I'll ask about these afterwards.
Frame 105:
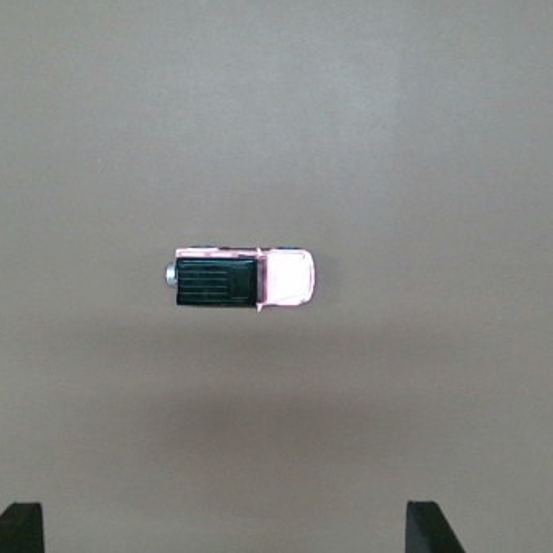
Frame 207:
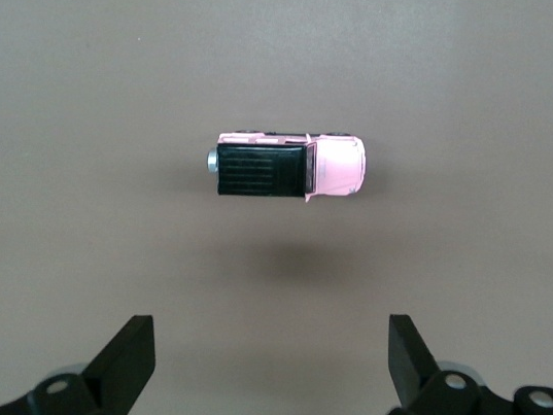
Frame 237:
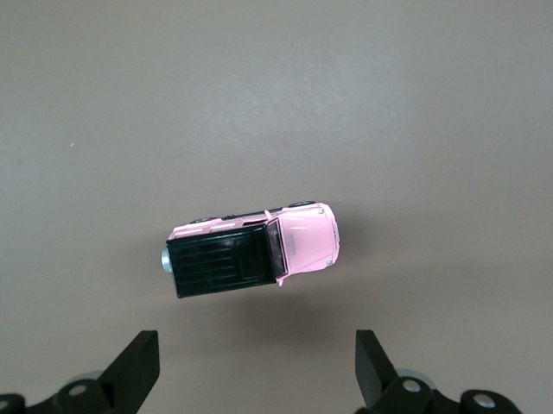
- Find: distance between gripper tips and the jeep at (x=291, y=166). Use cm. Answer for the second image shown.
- 16.5 cm
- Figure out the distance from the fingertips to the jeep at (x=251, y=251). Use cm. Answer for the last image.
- 7.4 cm
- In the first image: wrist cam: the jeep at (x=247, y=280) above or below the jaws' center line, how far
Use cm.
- 3.1 cm up
